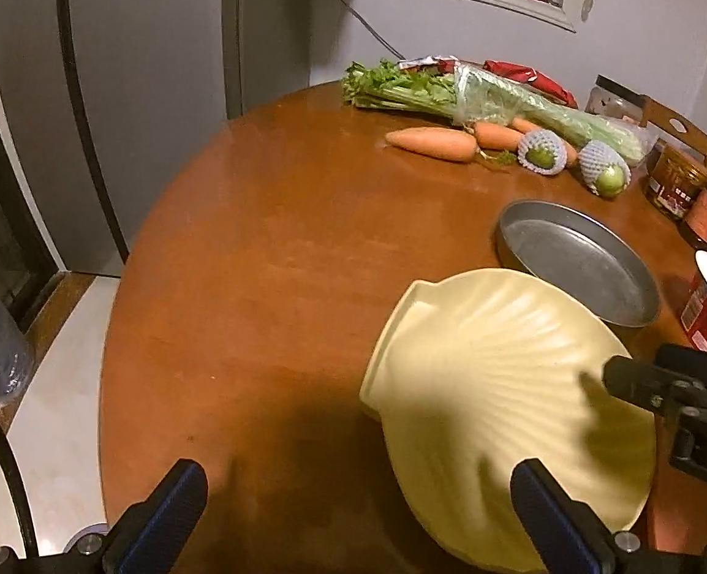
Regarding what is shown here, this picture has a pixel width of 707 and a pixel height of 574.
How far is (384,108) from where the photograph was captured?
1.470 ft

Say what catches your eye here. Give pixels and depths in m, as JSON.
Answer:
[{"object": "cream shell-shaped plate", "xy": [495, 393], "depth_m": 0.161}, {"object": "counter", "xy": [274, 271], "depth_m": 0.222}]

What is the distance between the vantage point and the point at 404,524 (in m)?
0.12

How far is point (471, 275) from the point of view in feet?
0.64

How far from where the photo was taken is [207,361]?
17.2 cm

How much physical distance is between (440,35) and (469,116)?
1014 millimetres

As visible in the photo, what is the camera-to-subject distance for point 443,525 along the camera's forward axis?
11.0 centimetres

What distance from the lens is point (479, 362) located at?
0.17m

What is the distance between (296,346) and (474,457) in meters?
0.10

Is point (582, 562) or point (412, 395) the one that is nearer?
point (582, 562)

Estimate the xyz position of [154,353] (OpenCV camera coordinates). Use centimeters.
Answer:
(-10.3, 3.1, 17.2)

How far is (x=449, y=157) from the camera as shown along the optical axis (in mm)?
351

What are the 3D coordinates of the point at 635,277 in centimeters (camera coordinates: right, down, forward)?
(22.9, -1.9, 24.5)

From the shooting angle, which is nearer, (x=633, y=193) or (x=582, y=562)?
(x=582, y=562)

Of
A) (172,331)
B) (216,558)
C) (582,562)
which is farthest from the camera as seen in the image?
(172,331)

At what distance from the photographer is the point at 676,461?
7.7cm

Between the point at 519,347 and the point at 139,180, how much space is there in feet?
3.55

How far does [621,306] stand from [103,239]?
1.41m
